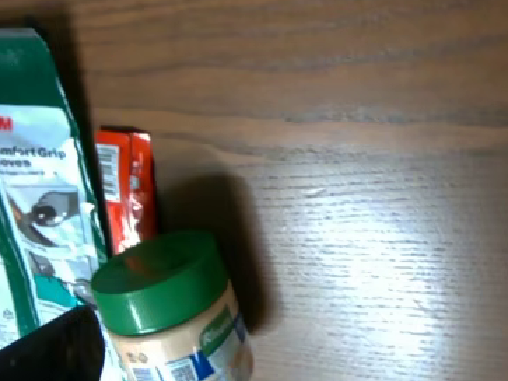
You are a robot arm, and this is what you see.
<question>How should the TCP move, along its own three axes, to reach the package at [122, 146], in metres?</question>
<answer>0.112 m left; 0.022 m down; 0.165 m forward.</answer>
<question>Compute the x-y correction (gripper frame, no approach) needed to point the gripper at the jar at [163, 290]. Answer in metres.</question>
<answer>0.074 m left; 0.069 m down.</answer>
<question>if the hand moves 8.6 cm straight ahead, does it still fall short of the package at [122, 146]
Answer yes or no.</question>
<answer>Yes.</answer>
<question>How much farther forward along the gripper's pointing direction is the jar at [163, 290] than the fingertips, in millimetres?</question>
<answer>98 mm.</answer>
